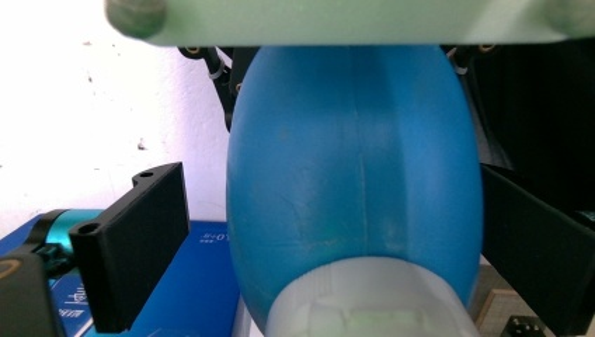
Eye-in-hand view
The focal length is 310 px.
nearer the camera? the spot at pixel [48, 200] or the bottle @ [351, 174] The bottle @ [351, 174].
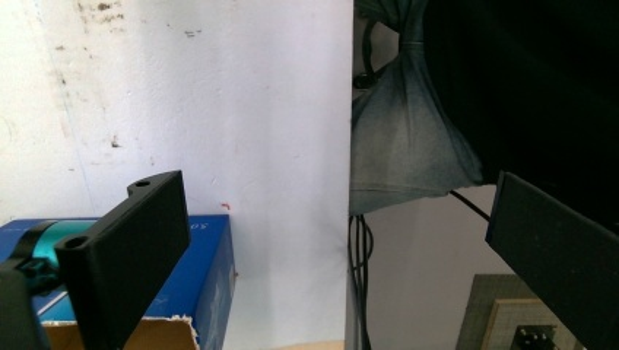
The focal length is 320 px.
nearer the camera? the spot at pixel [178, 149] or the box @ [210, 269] The box @ [210, 269].
